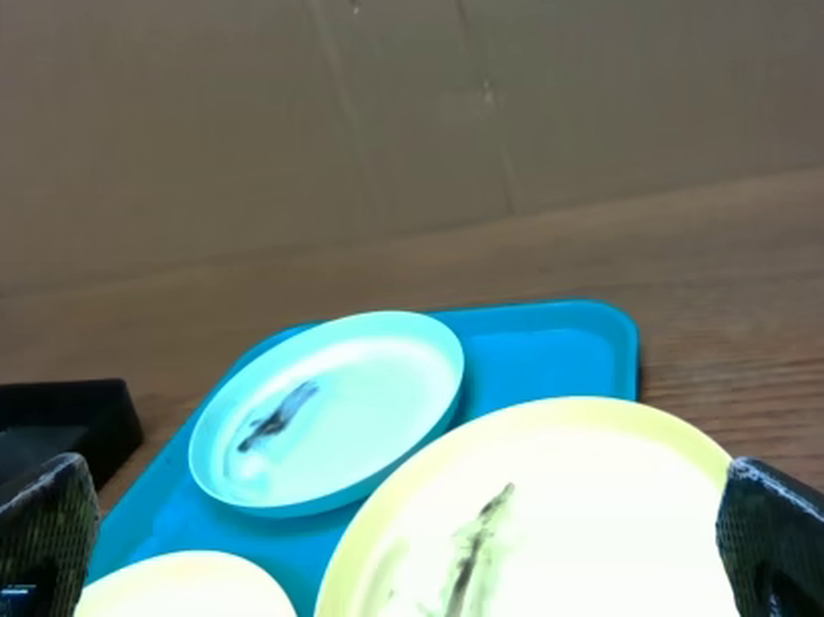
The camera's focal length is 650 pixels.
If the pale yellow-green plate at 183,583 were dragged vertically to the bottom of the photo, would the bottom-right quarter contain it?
no
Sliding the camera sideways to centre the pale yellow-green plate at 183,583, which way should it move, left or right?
left
